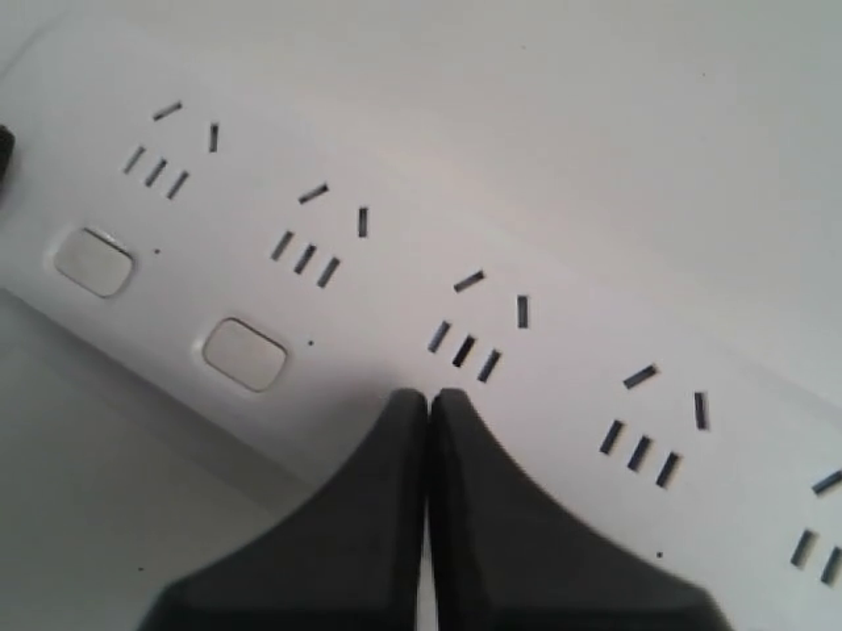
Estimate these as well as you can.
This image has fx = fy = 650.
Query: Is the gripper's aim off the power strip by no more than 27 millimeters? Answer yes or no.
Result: No
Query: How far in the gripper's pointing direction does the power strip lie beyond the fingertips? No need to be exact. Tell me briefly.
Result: 14 millimeters along the approach axis.
